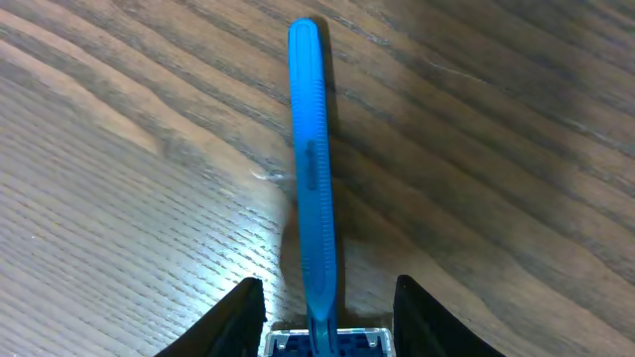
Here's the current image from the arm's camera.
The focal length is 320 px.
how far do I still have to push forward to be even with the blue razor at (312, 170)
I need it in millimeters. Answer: Approximately 17 mm.
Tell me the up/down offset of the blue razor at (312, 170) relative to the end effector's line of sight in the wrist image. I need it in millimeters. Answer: 32 mm up.
